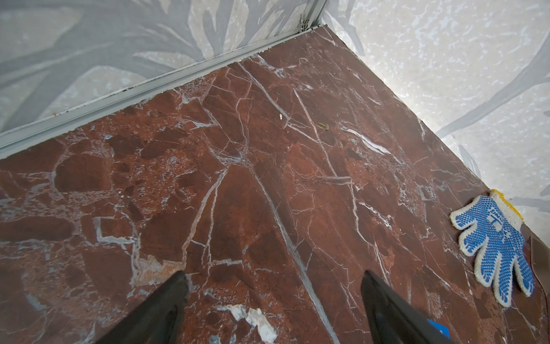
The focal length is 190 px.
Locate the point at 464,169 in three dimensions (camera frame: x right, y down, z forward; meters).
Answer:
(0.396, -0.004, 0.400)

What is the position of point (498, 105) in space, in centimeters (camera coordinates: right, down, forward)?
(42.5, -11.7, 36.5)

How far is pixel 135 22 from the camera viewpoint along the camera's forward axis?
0.21 metres

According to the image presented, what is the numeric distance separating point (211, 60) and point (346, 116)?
0.24 metres

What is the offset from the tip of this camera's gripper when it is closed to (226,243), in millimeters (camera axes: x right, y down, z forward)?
(-42, 10, 79)

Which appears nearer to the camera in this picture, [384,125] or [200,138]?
[200,138]

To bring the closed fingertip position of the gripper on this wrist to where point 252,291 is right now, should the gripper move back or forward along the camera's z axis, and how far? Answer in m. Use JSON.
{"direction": "forward", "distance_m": 0.072}

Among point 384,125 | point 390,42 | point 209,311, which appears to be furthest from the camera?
point 390,42

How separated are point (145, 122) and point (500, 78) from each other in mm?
567

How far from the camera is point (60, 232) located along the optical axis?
0.445 ft

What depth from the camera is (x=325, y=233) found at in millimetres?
216

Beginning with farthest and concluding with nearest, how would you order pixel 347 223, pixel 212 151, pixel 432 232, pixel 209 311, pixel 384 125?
pixel 384 125 → pixel 432 232 → pixel 347 223 → pixel 212 151 → pixel 209 311

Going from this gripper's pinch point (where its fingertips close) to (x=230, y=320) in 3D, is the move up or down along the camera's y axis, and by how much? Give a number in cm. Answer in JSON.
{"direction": "down", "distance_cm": 5.9}

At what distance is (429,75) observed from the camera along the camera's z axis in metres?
0.40

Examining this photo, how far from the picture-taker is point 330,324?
17.9 centimetres

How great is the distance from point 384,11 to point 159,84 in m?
0.45

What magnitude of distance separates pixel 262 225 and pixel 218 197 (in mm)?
50

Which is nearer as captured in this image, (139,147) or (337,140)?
(139,147)

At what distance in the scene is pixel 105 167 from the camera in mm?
162

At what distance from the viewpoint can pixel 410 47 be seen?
15.58 inches

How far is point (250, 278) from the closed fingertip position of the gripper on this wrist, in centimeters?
8.6

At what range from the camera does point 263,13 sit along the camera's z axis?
350 mm

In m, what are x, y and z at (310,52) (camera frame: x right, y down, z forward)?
(0.067, -0.206, 0.357)

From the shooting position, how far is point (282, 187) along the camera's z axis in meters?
0.22

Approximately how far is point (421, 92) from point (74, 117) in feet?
1.95

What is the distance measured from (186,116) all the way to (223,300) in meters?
0.17
